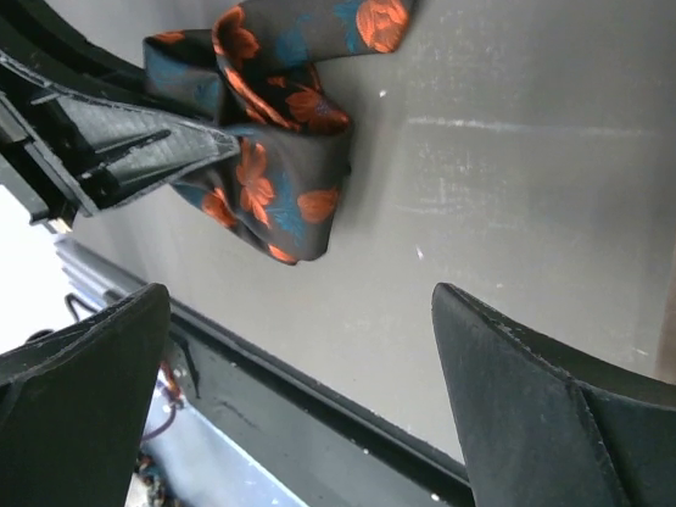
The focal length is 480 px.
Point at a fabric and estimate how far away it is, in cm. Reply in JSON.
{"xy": [242, 74], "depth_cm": 21.2}
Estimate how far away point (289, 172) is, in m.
0.21
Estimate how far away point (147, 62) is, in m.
0.22
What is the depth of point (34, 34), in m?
0.21
